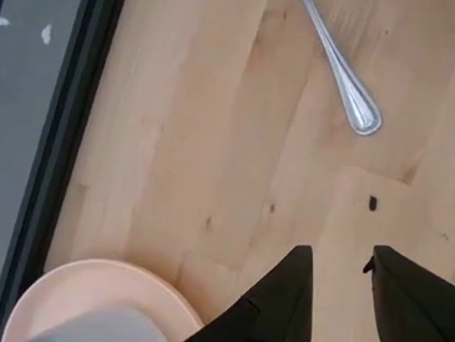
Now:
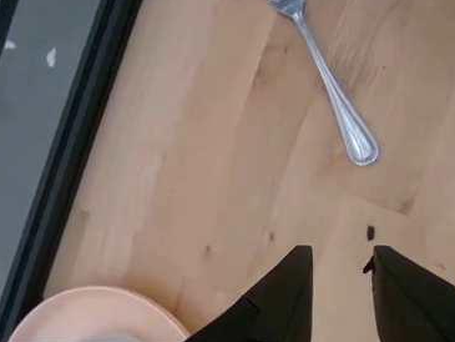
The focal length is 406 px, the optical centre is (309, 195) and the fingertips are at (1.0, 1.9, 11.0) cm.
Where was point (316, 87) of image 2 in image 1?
[317, 53]
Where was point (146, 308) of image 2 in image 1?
[148, 282]
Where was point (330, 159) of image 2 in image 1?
[332, 128]
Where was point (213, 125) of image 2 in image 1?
[211, 96]
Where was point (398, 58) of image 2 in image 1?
[401, 21]
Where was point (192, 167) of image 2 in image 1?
[190, 139]
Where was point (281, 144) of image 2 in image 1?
[281, 113]
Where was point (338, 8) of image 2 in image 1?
out of view
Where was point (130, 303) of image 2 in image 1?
[131, 276]
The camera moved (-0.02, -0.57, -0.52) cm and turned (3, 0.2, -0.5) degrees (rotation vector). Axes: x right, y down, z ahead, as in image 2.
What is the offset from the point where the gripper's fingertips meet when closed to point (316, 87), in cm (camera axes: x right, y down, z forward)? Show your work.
Match in image 1: (317, 53)
Lens distortion: small
With the camera's turn undone = (317, 53) rotated by (-3, -0.2, 0.5) degrees = (317, 77)
Shift in y = 77 − 87 = -10 px
Pixels from centre = 77 − 195 = -118 px
Depth = (focal length × move down − pixels from centre × move ahead) ÷ shift = (406 × (-0.57) − (-118) × (-0.52)) ÷ (-10) = (-231.42 − 61.36) ÷ (-10) = -292.78 ÷ (-10) = 29.3 cm
Right of the camera = (x − centre x) × depth ÷ focal length = (316 − 309) × 29.3 ÷ 406 = 0.5 cm
Down from the camera = (y − centre y) × depth ÷ focal length = (87 − 195) × 29.3 ÷ 406 = -7.8 cm
Offset = (right, down, depth) − fingertips = (0.5, -7.8, 29.3) − (1.0, 1.9, 11.0) = (-0.5, -9.7, 18.3) cm
Between the fingers? no
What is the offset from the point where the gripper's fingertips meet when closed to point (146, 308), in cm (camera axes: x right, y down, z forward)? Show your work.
Match in image 1: (148, 282)
Lens distortion: small
With the camera's turn undone = (148, 282) rotated by (-3, -0.2, 0.5) degrees = (143, 303)
Shift in y = 303 − 308 = -5 px, too small to triangulate
Depth by eye ≈ 30.2 cm
Right of the camera ≈ -12.3 cm
Down from the camera ≈ 8.5 cm
Offset = (right, down, depth) − fingertips = (-12.3, 8.5, 30.2) − (1.0, 1.9, 11.0) = (-13.3, 6.6, 19.2) cm
Between the fingers? no
